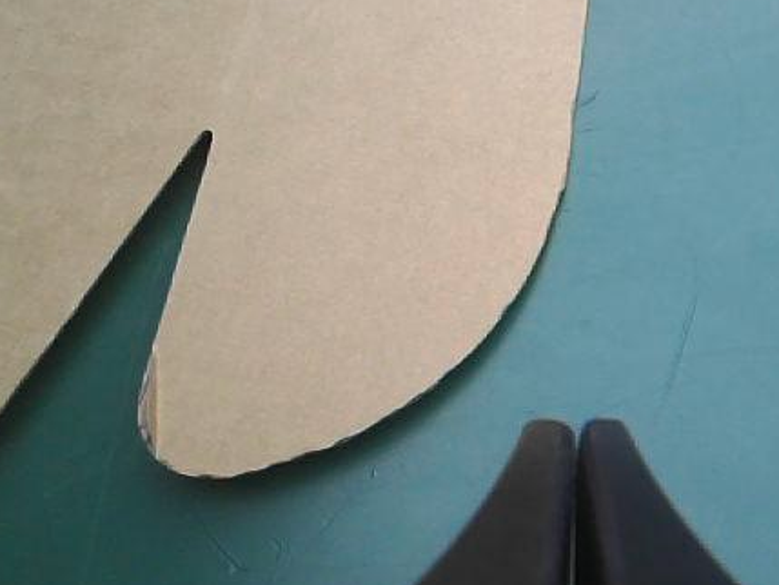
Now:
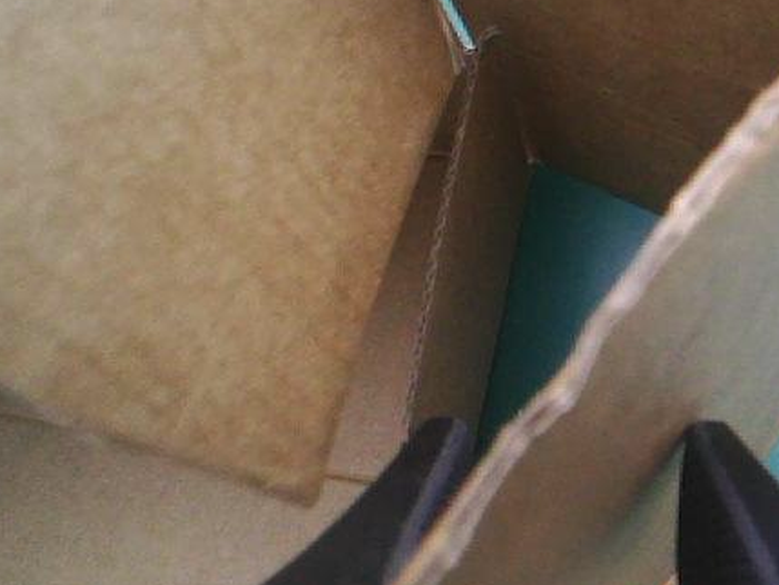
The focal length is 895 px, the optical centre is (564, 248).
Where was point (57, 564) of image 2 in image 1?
out of view
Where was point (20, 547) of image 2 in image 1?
out of view
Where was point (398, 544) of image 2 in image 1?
on the gripper
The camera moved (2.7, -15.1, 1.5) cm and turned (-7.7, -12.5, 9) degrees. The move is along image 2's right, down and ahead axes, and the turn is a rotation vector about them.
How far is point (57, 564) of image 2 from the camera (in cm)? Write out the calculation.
Same point in image 1: out of view, so can't triangulate
Depth: about 26.9 cm
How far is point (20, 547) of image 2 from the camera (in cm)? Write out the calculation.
Same point in image 1: out of view, so can't triangulate
Depth: about 27.4 cm
